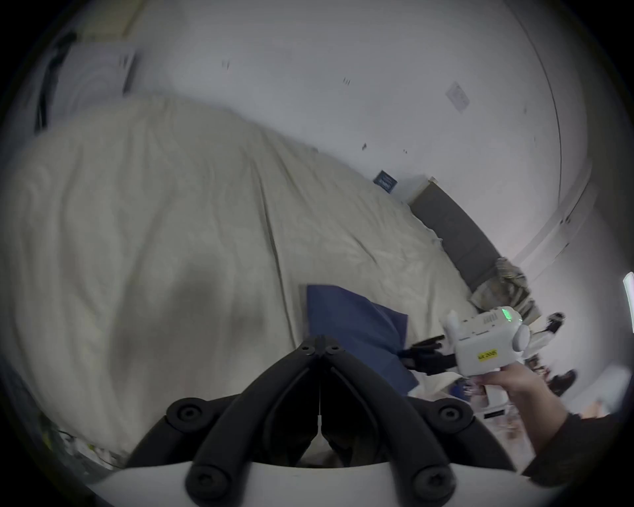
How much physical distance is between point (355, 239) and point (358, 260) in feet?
0.234

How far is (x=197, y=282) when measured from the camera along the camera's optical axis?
0.179 m

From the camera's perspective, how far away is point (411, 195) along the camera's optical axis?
1331 millimetres

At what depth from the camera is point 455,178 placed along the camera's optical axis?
49.40 inches

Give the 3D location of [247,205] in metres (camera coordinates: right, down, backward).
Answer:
(-0.119, -0.083, -0.301)

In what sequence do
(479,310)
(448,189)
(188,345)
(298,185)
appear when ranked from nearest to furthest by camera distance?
(188,345), (298,185), (479,310), (448,189)

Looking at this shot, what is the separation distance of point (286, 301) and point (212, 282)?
9.4cm

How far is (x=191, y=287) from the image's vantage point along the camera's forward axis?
0.561 feet

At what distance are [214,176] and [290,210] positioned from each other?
0.164 m

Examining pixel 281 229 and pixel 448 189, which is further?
pixel 448 189

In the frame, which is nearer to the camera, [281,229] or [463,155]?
[281,229]

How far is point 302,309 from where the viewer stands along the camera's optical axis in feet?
0.790

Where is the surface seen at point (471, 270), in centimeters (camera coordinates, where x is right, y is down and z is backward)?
(81.7, 8.5, -78.3)

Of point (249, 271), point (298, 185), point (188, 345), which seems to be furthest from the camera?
point (298, 185)

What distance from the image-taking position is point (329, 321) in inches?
9.34

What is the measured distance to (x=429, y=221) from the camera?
110.7 centimetres

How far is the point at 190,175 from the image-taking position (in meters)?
0.263

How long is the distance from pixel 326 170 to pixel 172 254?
2.138 ft

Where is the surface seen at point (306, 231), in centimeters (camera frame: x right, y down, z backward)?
(-2.1, -4.3, -35.3)

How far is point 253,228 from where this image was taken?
0.278 m

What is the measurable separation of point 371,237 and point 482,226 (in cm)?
214.2

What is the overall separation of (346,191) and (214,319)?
60.7 cm

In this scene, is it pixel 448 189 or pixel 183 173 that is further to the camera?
pixel 448 189
